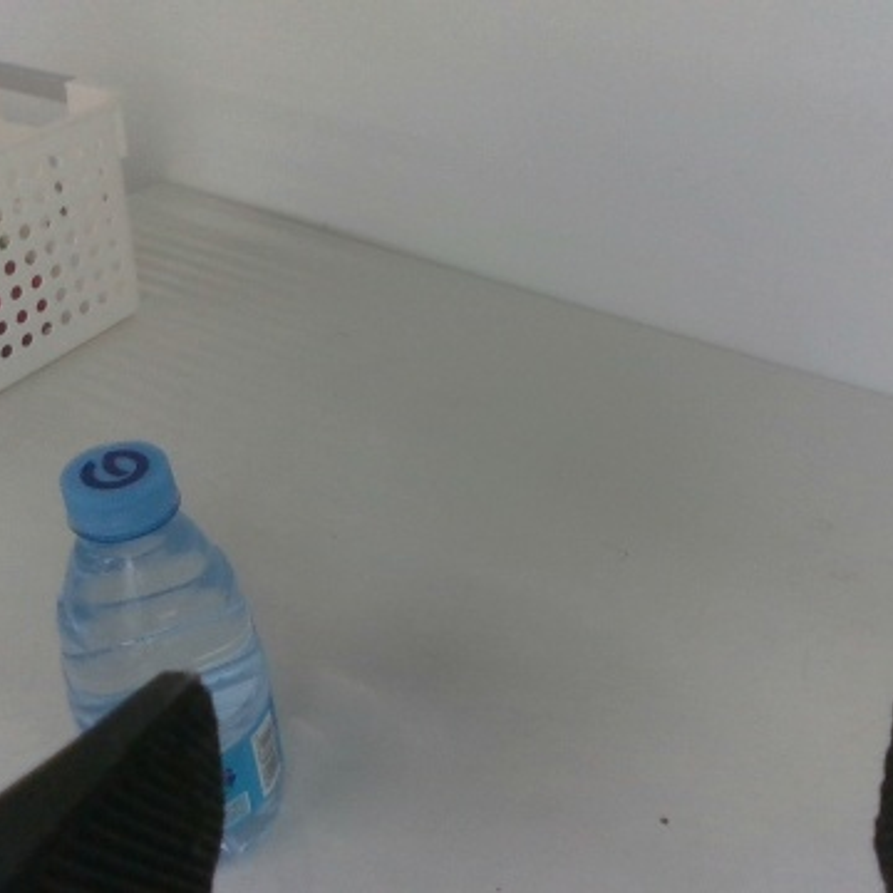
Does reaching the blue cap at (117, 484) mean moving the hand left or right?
Left

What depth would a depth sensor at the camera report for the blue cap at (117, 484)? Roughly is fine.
13 in

